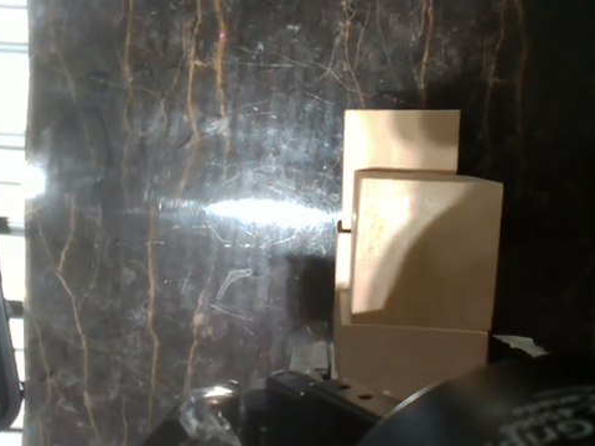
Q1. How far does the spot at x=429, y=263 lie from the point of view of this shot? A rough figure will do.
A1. Around 7 inches

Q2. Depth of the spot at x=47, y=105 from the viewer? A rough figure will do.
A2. Around 11 inches

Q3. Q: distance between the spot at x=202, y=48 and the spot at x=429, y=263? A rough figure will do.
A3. Around 6 inches

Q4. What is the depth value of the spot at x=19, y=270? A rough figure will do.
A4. Around 12 inches

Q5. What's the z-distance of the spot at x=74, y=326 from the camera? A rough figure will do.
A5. Around 12 inches

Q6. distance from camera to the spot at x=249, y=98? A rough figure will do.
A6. Around 11 inches

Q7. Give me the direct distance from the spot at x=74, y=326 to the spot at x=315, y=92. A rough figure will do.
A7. Around 7 inches

